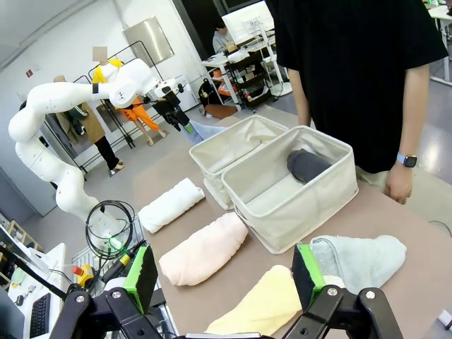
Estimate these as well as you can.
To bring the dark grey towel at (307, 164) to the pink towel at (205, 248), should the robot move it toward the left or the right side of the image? left
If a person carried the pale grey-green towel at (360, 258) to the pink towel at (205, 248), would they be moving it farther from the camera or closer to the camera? farther
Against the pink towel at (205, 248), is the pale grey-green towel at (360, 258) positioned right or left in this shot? right
